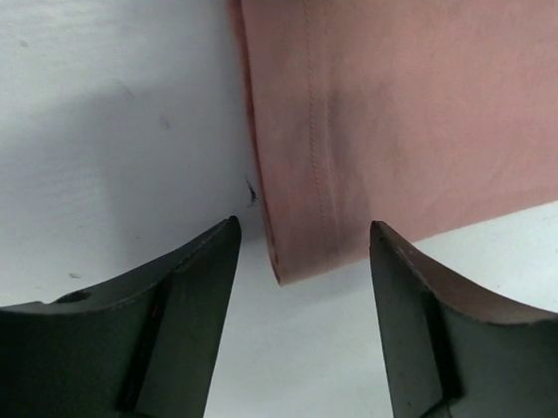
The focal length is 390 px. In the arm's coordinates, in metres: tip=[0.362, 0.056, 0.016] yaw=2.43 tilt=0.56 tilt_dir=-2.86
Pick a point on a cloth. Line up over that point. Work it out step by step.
Cloth: pixel (439, 87)
Going straight down, the gripper lands at: (299, 224)
Gap right in the picture ≈ 0.060 m
Gap up in the picture ≈ 0.048 m
Picture right, in the arm's axes = (cos(yaw), sin(yaw)) = (cos(2.43), sin(2.43)) = (-0.757, 0.653)
Picture up, in the arm's axes = (-sin(yaw), cos(yaw)) = (-0.653, -0.757)
Move = gap right × picture right + gap up × picture up = 0.060 × (-0.757, 0.653) + 0.048 × (-0.653, -0.757) = (-0.077, 0.003) m
Target = tip + move = (0.362, 0.056) + (-0.077, 0.003) = (0.285, 0.059) m
Length of the move = √((-0.077)² + 0.003²) = 0.077 m
Lined up before the move (within 0.02 m)? 0.077 ≥ 0.02, so no
